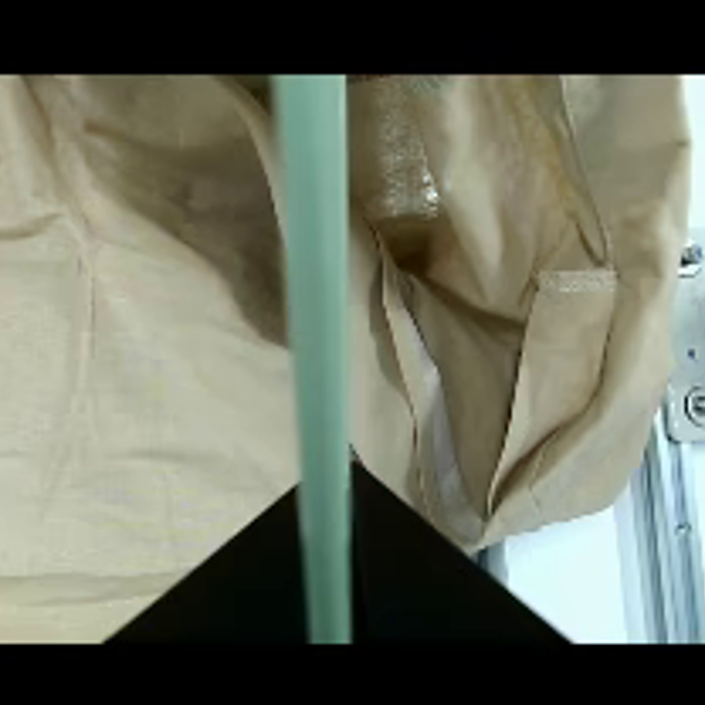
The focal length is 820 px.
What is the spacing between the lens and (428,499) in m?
0.329

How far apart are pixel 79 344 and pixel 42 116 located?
0.086 metres

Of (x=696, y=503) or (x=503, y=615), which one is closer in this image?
(x=503, y=615)

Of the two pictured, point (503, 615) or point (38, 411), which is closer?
point (503, 615)

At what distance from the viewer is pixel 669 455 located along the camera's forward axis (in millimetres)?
392

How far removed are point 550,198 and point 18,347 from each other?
0.694 ft

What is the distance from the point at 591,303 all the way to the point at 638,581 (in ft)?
0.444

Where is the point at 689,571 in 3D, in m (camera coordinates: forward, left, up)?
(0.386, -0.158, -0.103)

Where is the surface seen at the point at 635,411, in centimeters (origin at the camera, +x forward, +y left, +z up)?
(33.3, -11.4, -2.4)

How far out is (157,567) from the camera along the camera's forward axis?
28.9cm

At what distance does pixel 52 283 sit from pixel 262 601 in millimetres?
244

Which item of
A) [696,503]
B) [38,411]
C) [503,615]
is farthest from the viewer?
[696,503]

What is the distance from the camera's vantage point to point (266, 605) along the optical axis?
7.1 cm

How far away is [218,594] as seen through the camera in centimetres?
7.2

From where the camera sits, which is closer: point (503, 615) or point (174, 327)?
point (503, 615)

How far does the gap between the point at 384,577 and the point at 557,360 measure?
0.900 feet

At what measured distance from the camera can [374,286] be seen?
0.333 meters

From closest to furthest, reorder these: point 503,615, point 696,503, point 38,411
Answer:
point 503,615 → point 38,411 → point 696,503

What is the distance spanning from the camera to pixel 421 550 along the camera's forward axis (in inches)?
3.09

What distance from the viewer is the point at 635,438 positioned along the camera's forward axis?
1.124 feet

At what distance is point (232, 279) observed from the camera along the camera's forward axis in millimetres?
313

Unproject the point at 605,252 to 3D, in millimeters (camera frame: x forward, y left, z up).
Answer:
(332, -101, 40)

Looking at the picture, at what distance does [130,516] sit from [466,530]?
0.436 feet
